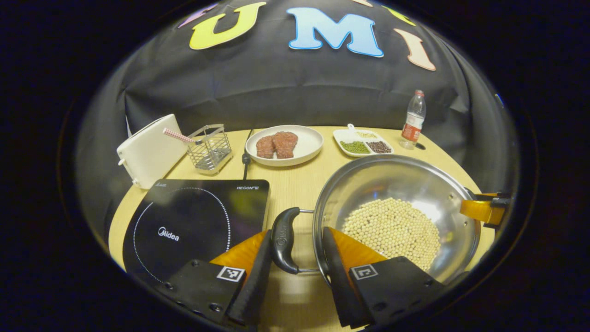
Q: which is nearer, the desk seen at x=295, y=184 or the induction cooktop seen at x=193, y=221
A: The induction cooktop.
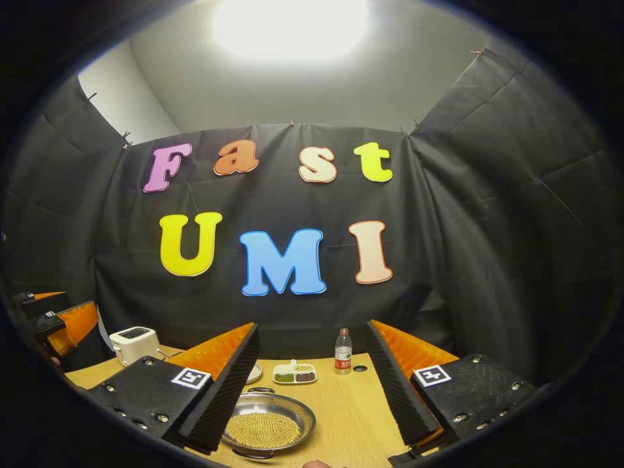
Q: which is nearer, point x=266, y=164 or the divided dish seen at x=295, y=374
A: The divided dish seen at x=295, y=374.
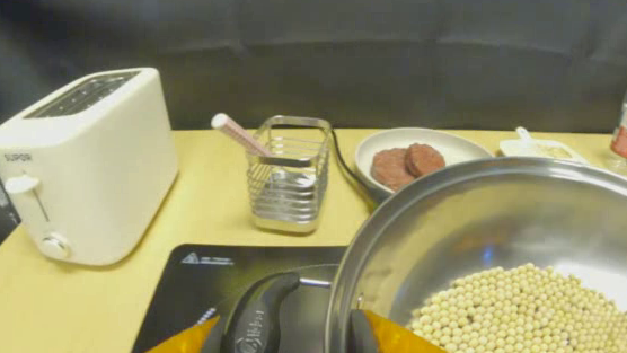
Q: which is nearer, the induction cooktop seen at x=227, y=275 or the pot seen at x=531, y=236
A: The pot.
